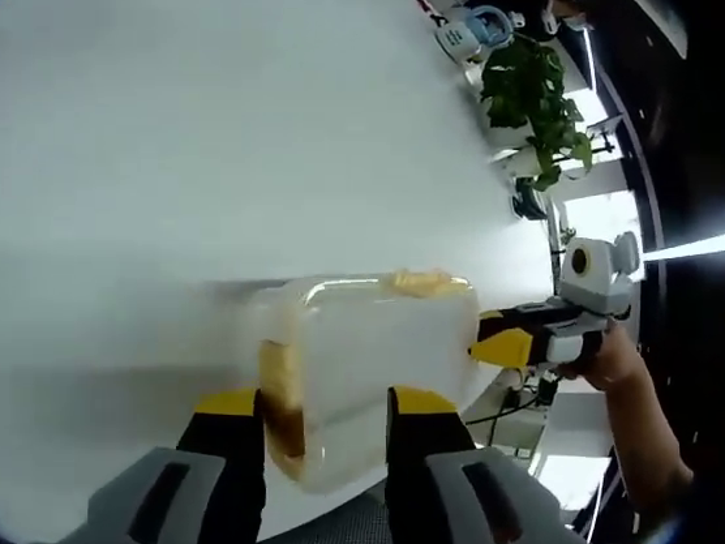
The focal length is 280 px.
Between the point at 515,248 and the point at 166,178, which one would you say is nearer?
the point at 166,178

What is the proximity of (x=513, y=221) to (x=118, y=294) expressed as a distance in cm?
73.5

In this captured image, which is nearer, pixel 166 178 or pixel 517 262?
pixel 166 178

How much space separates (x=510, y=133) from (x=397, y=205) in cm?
50.1

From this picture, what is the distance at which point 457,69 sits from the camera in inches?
20.68

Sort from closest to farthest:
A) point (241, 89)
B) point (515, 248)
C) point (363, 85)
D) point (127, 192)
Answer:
point (127, 192) < point (241, 89) < point (363, 85) < point (515, 248)

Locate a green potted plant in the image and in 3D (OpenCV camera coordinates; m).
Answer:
[535, 89], at (0.385, -0.382, 0.410)

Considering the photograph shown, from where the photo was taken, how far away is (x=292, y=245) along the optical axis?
0.180 metres

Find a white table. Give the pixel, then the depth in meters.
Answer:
[189,140], 0.130 meters

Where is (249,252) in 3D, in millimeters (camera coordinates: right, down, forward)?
(-68, -12, 158)

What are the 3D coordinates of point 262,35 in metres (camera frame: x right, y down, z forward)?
(-0.083, -0.208, 0.165)

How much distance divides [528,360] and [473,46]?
0.739 m

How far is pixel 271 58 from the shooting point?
172 mm

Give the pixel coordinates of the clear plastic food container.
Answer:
(364, 363)

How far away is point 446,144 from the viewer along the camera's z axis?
0.376m

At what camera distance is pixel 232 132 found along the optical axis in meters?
0.151

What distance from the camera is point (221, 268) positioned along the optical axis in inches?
5.66

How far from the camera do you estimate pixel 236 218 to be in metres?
0.152

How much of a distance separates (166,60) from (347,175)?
0.575 feet

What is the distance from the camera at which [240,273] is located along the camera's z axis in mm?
153
